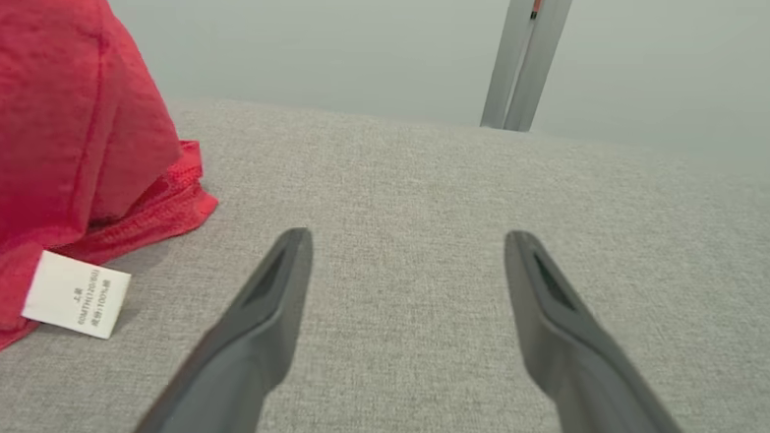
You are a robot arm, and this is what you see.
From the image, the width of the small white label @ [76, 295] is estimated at 0.032 m.
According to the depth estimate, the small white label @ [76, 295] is 0.177 m from the camera.
